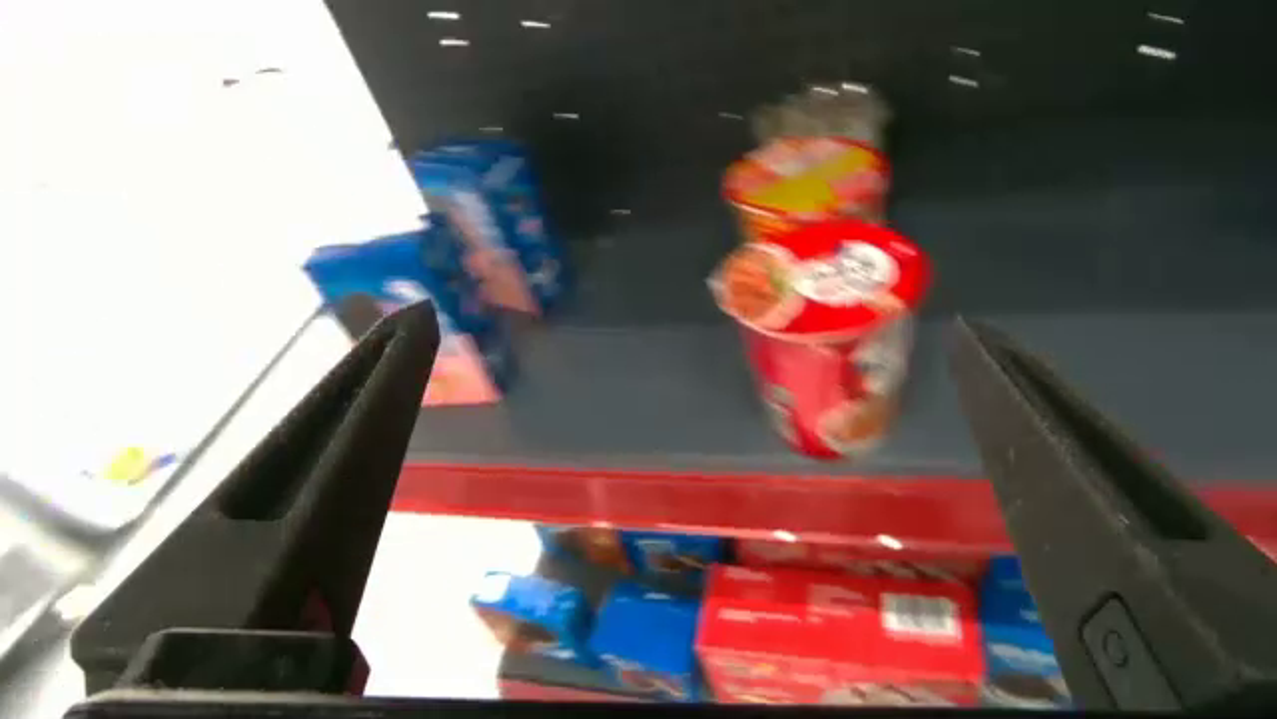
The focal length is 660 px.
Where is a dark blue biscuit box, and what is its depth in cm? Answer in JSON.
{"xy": [533, 610], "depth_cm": 72.6}
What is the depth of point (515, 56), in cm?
56.3
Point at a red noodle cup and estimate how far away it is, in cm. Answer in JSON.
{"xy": [823, 288], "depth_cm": 33.1}
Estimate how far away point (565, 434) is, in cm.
44.9
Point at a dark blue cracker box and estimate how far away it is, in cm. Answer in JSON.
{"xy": [1022, 668], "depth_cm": 57.7}
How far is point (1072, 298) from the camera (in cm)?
42.6
